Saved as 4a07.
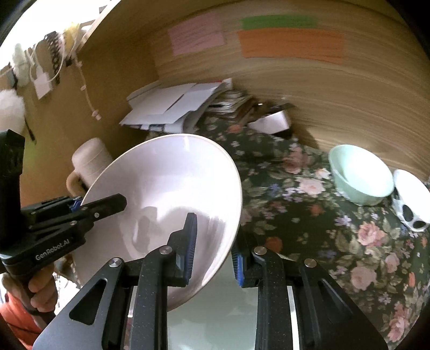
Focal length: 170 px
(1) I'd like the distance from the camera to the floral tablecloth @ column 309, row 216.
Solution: 8.0 in
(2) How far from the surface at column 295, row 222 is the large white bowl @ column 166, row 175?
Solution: 7.0 in
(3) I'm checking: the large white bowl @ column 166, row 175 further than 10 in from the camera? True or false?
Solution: False
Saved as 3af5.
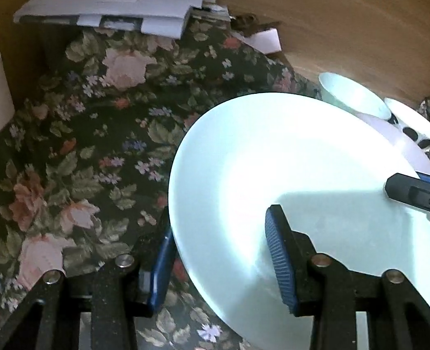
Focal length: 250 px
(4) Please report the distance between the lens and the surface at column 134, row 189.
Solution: 8.4 in
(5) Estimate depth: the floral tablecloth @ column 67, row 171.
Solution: 8.3 in
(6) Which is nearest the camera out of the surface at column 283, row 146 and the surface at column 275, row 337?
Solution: The surface at column 275, row 337
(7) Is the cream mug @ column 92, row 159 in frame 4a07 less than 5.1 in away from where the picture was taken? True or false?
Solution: False
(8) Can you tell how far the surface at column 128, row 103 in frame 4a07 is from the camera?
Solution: 13.4 in
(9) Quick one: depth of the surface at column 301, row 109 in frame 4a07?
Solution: 10.5 in
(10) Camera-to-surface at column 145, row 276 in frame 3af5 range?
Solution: 3.1 in
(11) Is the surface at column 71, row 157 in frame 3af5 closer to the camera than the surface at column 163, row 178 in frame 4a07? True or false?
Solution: False
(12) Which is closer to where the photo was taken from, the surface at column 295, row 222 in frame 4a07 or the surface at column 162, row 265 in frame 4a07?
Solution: The surface at column 162, row 265 in frame 4a07
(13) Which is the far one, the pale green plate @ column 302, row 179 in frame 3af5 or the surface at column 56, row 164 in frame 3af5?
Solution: The surface at column 56, row 164 in frame 3af5
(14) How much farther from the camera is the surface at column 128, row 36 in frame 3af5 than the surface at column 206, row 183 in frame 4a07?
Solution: 3.4 in
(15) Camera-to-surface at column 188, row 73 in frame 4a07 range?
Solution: 13.5 in
